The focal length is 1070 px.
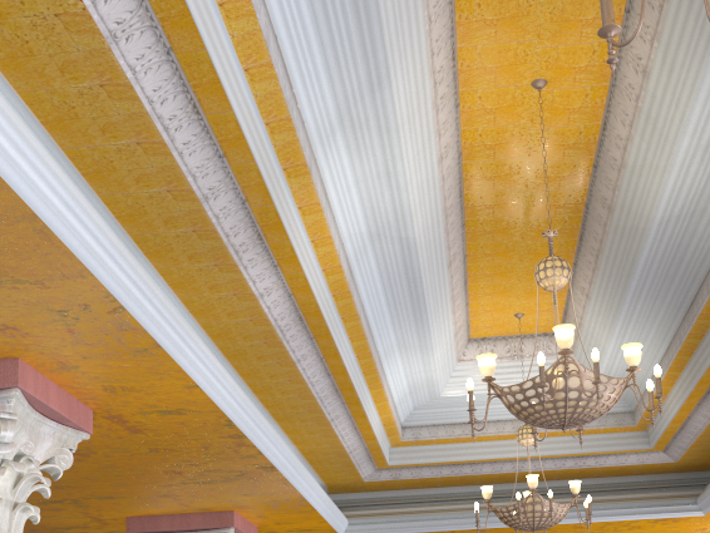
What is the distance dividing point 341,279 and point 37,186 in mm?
3263

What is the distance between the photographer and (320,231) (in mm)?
6381

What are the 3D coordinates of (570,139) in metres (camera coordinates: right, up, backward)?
(1.39, 0.79, -7.26)

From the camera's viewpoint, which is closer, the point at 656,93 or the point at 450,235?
the point at 656,93

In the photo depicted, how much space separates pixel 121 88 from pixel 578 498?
28.2 ft

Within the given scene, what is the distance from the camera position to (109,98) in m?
4.46

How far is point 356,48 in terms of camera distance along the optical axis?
539 centimetres

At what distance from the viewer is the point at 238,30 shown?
4.61 metres

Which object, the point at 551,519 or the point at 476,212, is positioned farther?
the point at 551,519

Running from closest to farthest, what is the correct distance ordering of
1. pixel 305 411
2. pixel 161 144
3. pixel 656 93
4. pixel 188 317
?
pixel 161 144 < pixel 656 93 < pixel 188 317 < pixel 305 411

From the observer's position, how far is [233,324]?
6.85 metres

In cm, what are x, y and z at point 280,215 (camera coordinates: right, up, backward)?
(-38, 25, -571)

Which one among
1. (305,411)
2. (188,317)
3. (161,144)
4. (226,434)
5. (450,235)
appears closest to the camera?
(161,144)

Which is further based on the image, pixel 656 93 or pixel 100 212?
pixel 656 93

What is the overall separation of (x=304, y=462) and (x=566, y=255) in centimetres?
342

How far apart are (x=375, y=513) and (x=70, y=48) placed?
8.52m

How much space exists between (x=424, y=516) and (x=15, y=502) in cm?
654

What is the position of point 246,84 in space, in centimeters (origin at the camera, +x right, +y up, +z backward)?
(-46, 75, -494)

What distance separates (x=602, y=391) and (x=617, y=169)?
2072 millimetres

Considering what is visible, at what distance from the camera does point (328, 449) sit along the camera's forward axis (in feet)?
33.3

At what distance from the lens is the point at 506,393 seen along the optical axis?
19.1 ft

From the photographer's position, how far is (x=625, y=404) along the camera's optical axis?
11.1 metres

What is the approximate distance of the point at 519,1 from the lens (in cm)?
594
